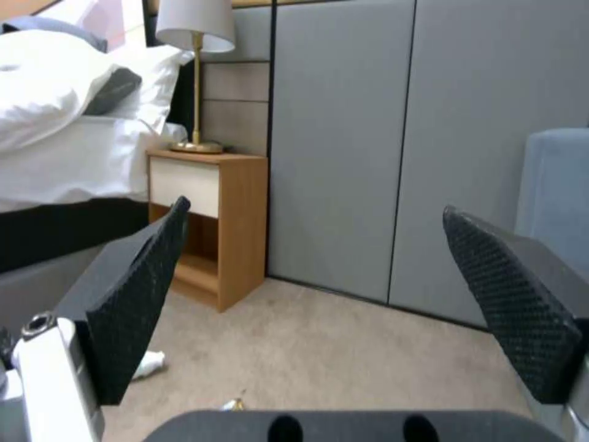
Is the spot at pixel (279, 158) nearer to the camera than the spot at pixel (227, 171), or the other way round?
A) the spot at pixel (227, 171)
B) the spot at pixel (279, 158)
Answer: A
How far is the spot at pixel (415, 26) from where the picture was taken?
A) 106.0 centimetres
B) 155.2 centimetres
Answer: A
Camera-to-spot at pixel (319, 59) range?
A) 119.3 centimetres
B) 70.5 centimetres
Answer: A
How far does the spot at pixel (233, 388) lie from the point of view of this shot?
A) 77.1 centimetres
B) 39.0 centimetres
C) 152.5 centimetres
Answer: A
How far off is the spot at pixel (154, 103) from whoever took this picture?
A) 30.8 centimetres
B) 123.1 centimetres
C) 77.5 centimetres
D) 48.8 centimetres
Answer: B
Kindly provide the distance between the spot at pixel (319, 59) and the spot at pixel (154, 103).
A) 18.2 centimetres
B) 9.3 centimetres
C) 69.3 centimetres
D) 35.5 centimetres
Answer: C
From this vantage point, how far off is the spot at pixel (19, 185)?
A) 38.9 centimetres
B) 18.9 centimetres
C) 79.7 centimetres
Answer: C
